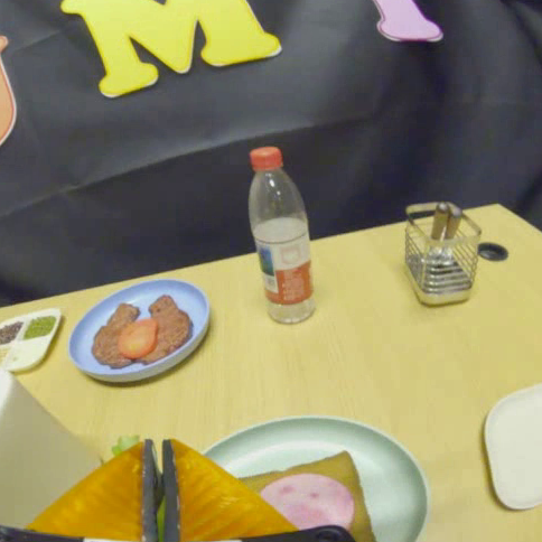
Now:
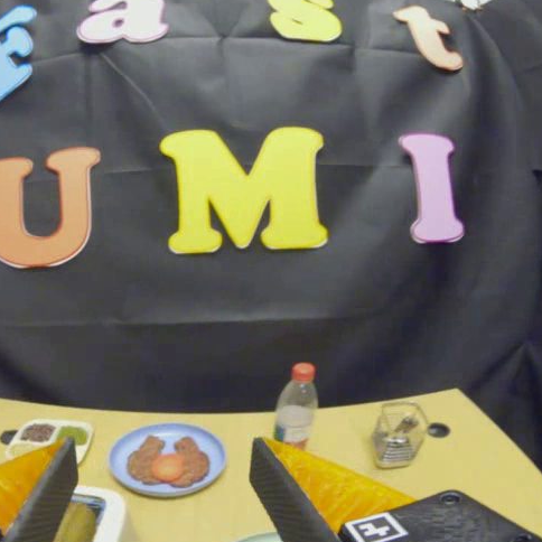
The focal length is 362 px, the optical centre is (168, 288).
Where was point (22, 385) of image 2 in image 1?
[3, 291]
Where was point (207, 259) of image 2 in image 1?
[148, 94]
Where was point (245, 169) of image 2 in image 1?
[160, 1]
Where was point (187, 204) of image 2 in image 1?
[108, 48]
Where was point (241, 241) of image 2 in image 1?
[180, 66]
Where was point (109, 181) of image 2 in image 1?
[21, 56]
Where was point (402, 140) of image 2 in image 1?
out of view
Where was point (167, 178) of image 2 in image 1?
[79, 32]
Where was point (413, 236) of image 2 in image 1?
[384, 34]
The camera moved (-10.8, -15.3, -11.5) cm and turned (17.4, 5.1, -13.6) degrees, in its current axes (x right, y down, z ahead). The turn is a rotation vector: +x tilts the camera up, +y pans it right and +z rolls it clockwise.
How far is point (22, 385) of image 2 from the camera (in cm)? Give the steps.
Match in image 1: (3, 291)
Lens distortion: too large to triangulate
Depth by eye ≈ 91.2 cm
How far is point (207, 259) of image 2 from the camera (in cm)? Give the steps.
Match in image 1: (148, 94)
Lens distortion: too large to triangulate
Depth by eye ≈ 81.6 cm
